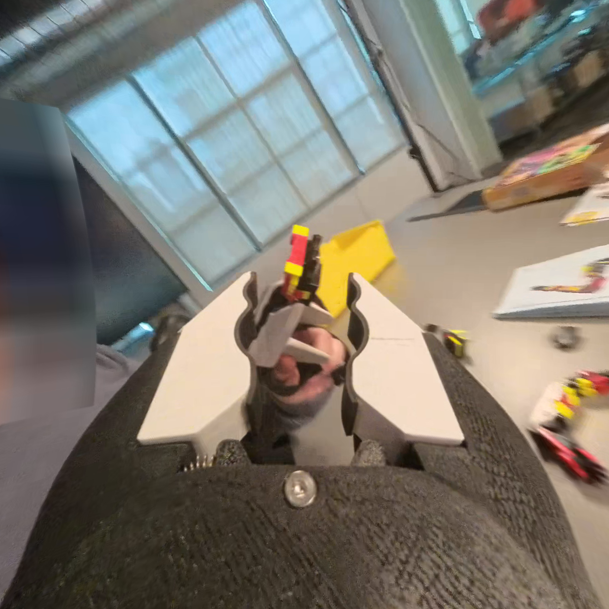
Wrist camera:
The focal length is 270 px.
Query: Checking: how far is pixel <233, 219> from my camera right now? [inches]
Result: about 117.7in
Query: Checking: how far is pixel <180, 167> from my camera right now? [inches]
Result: about 109.3in
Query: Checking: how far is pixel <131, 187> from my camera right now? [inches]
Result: about 106.5in
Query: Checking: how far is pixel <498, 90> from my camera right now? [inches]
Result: about 122.9in
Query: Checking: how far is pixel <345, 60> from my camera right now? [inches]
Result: about 117.4in
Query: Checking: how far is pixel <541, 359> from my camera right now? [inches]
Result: about 10.1in
